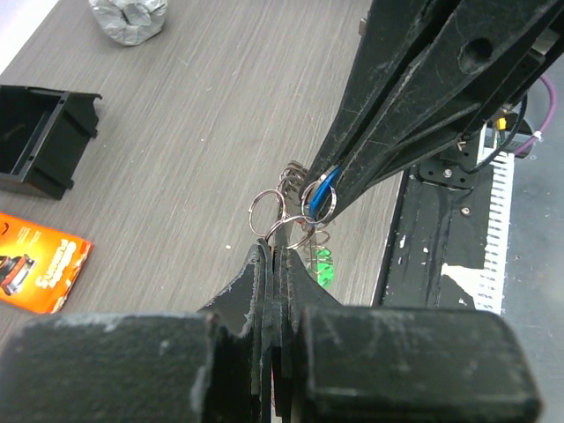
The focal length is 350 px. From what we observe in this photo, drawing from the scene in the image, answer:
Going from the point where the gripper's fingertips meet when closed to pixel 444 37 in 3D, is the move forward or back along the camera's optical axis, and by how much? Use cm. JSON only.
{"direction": "back", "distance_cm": 4.7}

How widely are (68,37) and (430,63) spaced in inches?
28.69

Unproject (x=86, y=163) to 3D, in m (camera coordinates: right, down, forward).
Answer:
(-0.293, -0.075, 0.514)

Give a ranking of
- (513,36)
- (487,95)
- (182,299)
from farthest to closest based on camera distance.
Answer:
(182,299) > (487,95) > (513,36)

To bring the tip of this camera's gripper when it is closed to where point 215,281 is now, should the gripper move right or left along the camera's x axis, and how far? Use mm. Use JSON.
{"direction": "left", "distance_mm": 80}

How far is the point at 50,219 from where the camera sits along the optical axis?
48.3cm

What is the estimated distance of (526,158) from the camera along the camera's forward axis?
0.453m

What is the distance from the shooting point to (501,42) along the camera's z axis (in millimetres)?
96

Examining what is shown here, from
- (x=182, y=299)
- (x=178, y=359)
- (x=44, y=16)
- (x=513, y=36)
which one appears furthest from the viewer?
(x=44, y=16)

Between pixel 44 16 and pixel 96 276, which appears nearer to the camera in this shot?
pixel 96 276

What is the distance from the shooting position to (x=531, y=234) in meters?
0.415

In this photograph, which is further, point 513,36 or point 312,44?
point 312,44

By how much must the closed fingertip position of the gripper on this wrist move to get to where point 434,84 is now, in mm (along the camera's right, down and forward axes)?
(51, -59, -41)

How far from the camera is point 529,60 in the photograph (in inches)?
4.88

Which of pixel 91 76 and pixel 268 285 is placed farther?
pixel 91 76

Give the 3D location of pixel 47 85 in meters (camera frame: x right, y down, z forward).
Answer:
(-0.401, -0.218, 0.582)

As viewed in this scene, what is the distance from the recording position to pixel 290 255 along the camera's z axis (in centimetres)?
13.0

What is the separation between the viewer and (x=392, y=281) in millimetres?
410

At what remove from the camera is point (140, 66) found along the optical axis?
580 mm

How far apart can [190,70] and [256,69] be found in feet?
0.359

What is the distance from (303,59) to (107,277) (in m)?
0.434

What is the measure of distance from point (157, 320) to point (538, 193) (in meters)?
0.524

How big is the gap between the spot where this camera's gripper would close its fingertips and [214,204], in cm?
33.4

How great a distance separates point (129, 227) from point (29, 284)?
0.135 m

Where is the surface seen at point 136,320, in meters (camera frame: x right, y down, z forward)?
(-0.014, 0.010, 0.034)

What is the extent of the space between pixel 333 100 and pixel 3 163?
0.498m

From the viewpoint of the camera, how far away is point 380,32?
113 mm
